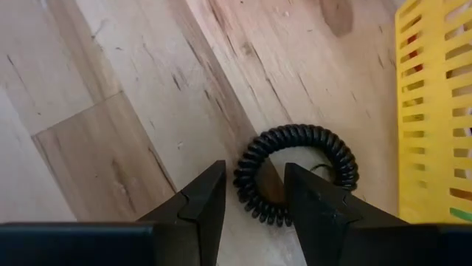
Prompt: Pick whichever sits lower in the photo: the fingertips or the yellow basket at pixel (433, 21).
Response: The fingertips.

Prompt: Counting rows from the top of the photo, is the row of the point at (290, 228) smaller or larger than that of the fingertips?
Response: Larger.

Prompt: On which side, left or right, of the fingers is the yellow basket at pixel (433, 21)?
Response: Right.

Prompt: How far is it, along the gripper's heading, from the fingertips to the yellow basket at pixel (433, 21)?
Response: 6 millimeters.

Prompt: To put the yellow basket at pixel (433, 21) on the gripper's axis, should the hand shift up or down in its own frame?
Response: Up.

